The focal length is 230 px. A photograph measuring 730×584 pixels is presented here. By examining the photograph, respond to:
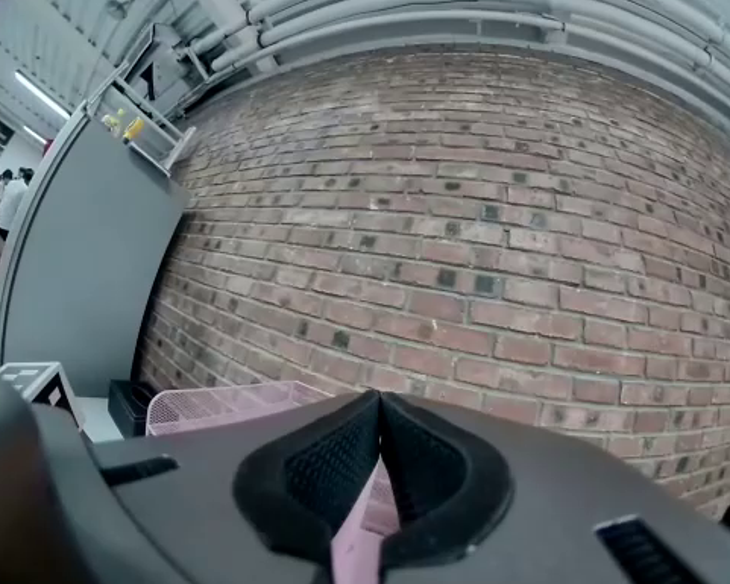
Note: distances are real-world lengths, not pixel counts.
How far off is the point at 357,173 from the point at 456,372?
572 mm

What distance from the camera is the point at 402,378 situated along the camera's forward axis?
0.44m

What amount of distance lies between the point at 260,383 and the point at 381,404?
542mm

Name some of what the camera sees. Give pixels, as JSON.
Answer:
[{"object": "organizer", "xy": [220, 404]}]

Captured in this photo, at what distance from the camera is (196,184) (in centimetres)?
92.7

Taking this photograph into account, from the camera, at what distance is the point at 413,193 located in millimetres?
538

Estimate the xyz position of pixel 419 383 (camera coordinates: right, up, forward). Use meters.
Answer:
(0.106, -0.181, 0.430)

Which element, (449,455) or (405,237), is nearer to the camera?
(449,455)

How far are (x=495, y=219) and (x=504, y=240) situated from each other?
0.183 feet

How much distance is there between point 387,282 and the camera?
1.647 ft

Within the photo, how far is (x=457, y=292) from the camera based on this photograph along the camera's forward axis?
44.9 cm

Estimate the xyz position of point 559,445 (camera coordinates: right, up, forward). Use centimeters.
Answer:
(6.1, -5.1, 5.2)

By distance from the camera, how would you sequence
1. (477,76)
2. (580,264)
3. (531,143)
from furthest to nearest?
(477,76), (531,143), (580,264)

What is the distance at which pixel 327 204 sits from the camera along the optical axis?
0.61m

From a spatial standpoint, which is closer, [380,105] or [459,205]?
[459,205]

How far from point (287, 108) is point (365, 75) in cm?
39.0

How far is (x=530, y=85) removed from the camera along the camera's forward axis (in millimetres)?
516

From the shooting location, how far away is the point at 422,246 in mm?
496
